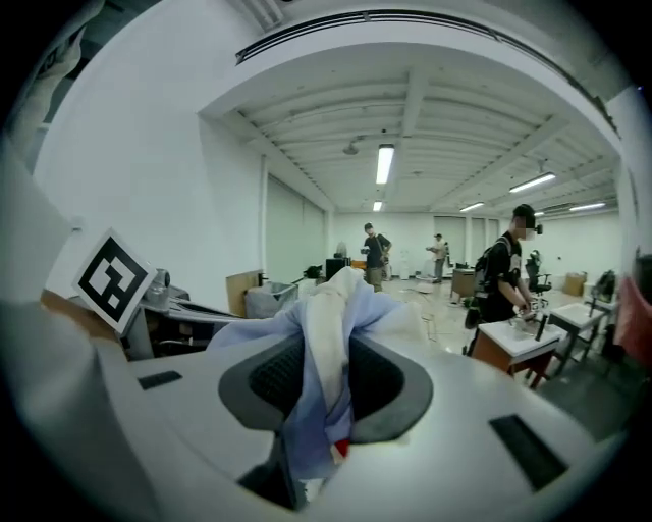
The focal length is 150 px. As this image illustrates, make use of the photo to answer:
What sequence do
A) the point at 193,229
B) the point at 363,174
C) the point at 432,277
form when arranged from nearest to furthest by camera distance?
1. the point at 193,229
2. the point at 363,174
3. the point at 432,277

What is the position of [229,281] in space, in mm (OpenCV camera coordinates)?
(-1134, 309, 1577)

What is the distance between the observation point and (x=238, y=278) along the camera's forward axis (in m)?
1.702

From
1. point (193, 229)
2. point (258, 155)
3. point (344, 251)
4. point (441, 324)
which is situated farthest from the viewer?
point (344, 251)

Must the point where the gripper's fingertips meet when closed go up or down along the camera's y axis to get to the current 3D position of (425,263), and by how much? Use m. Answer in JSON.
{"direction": "down", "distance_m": 0.252}

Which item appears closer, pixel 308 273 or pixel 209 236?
pixel 209 236

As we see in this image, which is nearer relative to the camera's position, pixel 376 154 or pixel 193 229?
pixel 193 229

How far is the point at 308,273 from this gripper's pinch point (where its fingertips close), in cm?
436.5

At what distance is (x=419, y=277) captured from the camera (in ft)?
16.092

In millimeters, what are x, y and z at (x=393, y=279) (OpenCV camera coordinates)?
(2357, 908, 5330)

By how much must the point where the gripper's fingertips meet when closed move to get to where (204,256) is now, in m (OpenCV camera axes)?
(-1.210, -0.038, 1.162)

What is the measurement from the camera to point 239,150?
1.589m

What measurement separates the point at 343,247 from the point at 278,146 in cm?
278.0

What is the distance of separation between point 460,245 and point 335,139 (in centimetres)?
539.6

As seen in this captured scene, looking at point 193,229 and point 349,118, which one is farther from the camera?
point 349,118

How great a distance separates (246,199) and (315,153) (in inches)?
58.83

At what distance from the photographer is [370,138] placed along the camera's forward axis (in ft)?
6.342

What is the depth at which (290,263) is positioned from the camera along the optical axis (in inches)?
136.05

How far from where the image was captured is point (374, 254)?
9.796 feet

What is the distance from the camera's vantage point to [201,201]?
1.199 meters

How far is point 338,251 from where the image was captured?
161.98 inches

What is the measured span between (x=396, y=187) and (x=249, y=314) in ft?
13.649

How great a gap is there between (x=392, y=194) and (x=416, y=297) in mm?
2937

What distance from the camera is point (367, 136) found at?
191.5cm

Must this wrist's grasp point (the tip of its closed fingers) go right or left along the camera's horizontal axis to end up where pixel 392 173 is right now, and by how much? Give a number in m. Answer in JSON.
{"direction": "right", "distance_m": 1.300}

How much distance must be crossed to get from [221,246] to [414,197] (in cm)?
522.4

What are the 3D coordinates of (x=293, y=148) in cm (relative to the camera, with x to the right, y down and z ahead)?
(-58.4, -177.9, 224.9)
